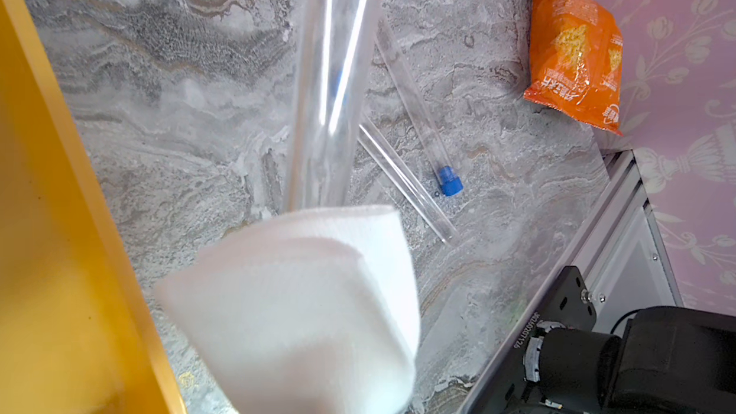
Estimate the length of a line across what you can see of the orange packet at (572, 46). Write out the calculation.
Physical size ≈ 9.3 cm
Opposite edges: (529, 44), (623, 50)
Size in the image = √((623 − 529)² + (50 − 44)²) = 94 px
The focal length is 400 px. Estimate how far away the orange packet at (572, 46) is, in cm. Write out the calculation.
Distance = focal length × physical size / size in the image = 400 × 9.3 / 94 = 39.6 cm
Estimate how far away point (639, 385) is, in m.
0.266
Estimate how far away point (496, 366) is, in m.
0.345
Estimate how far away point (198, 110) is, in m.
0.220
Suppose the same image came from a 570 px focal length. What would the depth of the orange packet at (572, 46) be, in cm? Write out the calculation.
Distance = focal length × physical size / size in the image = 570 × 9.3 / 94 = 56.4 cm
